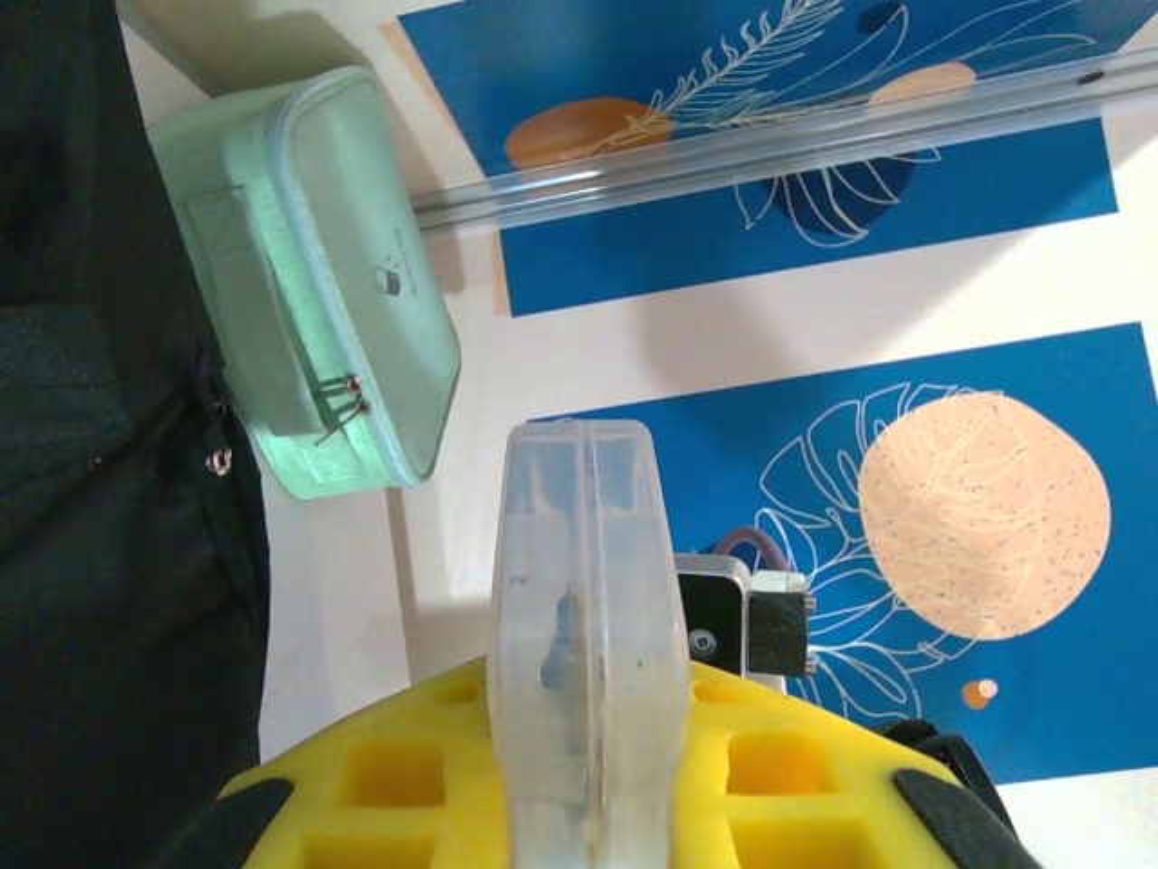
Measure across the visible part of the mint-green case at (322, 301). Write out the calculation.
True size ≈ 24.4 cm
Edges: (259, 90), (378, 485)
Size in pixels = sqrt((378 - 259)^2 + (485 - 90)^2) = 413 px
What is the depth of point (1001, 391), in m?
0.69
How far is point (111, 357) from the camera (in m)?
0.24
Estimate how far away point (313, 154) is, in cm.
39.5
